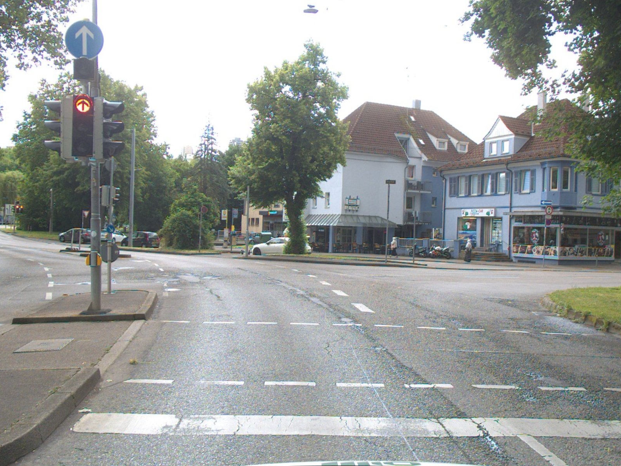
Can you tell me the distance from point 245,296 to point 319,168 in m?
25.4

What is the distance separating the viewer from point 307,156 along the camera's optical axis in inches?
1565

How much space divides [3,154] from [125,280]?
134 feet

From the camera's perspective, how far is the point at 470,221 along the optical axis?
55787 millimetres

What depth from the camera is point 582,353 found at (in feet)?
27.3

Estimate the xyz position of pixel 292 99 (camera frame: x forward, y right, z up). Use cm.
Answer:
(3437, -96, 699)

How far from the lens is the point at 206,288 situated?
16345 mm

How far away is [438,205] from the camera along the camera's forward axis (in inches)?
2410

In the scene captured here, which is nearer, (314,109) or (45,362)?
(45,362)

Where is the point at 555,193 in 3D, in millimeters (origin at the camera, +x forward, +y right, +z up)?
(42991, 17074, 2643)

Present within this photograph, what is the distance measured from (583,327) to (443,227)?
43.0m

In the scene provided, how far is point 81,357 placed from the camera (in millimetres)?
7339

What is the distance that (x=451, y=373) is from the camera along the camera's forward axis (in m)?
6.84

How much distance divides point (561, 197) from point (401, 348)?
126 feet

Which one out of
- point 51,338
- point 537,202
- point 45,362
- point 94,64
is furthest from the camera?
point 537,202

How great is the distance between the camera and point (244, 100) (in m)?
35.6

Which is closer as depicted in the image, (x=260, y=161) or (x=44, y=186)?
(x=260, y=161)

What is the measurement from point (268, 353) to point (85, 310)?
15.9 feet

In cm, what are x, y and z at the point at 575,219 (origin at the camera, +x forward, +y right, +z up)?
(4341, 1865, 94)

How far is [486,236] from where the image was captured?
165ft

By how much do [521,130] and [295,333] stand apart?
4339 cm

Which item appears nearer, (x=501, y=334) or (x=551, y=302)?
(x=501, y=334)

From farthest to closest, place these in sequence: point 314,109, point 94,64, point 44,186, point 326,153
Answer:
point 44,186 > point 326,153 > point 314,109 > point 94,64
